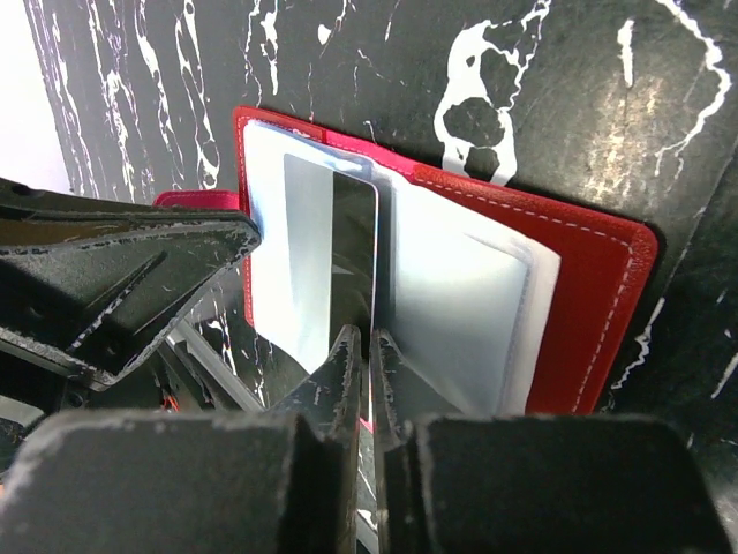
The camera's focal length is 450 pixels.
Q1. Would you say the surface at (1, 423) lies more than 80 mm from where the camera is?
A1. yes

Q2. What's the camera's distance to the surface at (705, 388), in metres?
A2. ~0.087 m

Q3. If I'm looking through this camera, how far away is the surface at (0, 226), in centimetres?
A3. ~14.3 cm

